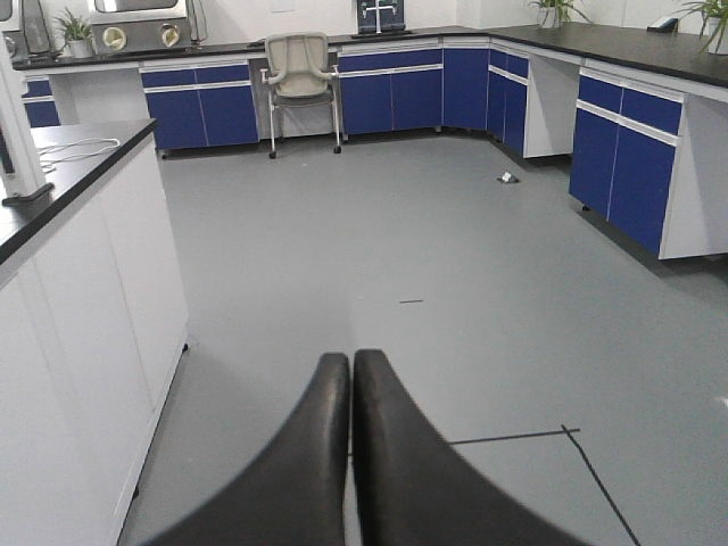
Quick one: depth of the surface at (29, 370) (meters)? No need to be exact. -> 0.9 m
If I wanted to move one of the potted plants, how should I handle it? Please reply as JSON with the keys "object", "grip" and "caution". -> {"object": "potted plant", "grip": "hold the pot firmly around its sides", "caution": "keep it upright and avoid pulling on the leaves"}
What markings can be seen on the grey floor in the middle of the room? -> The mostly plain grey floor has a few thin, dark straight lines on it.
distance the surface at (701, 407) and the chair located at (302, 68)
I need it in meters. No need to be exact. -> 3.3 m
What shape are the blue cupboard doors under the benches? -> Flat, upright rectangles
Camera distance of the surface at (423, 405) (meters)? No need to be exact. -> 1.6 m
